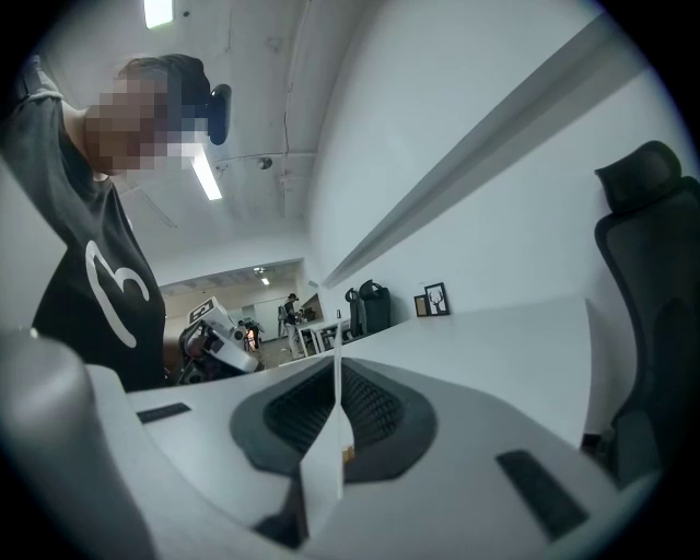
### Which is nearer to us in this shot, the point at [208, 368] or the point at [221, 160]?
the point at [208, 368]

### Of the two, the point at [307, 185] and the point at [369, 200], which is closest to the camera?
the point at [369, 200]

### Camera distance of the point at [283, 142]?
152 centimetres

